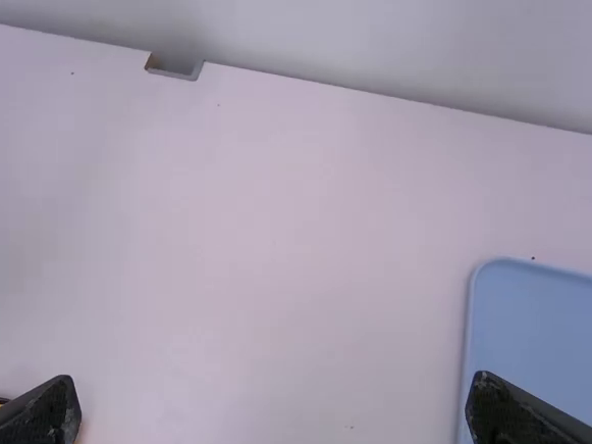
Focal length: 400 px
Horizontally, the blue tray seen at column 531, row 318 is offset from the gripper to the right.
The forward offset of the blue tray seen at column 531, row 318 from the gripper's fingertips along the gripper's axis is 0.22 meters.
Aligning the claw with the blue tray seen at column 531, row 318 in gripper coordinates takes 0.23 meters right and 0.14 meters down.
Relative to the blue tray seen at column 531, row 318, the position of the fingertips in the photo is lower.
